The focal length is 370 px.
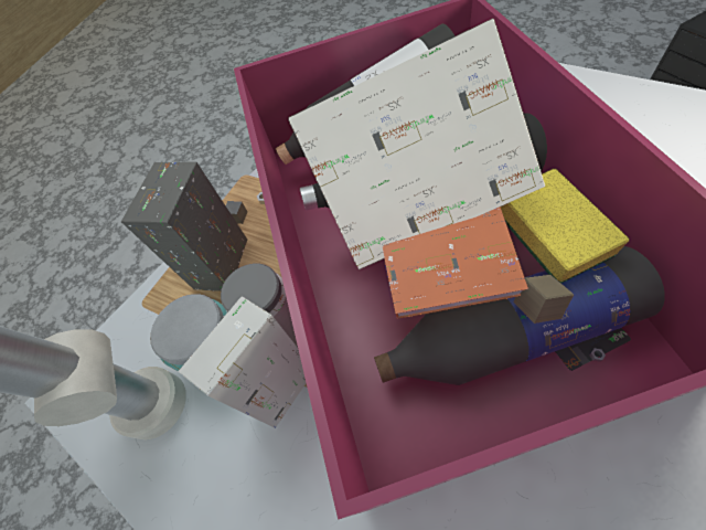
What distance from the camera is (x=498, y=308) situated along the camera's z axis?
39.5cm

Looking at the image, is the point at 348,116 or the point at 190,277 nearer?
the point at 348,116

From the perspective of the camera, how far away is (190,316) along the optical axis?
43.0 centimetres

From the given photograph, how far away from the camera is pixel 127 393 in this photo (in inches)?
16.04

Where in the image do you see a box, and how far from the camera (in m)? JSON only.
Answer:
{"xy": [248, 364], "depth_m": 0.339}

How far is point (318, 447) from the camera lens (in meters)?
0.43

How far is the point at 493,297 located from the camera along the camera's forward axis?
1.192ft

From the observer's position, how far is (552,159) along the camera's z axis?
0.53 meters

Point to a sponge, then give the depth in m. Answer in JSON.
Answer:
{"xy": [563, 229], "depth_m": 0.392}

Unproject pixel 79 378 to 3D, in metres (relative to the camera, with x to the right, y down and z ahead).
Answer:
(-0.252, 0.104, 0.344)

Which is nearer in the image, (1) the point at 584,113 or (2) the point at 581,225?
(2) the point at 581,225

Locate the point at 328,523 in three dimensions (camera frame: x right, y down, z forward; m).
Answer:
(-0.026, 0.273, 0.394)

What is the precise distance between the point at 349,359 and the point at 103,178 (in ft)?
7.55

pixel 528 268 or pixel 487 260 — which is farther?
pixel 528 268

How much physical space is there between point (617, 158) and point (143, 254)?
6.273 ft

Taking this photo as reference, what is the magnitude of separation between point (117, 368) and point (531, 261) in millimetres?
527

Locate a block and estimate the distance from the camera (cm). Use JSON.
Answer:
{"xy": [544, 299], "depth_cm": 34.4}

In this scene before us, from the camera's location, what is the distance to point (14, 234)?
201.8 cm

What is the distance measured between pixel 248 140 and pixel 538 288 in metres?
2.09

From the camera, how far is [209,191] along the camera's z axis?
0.50 meters
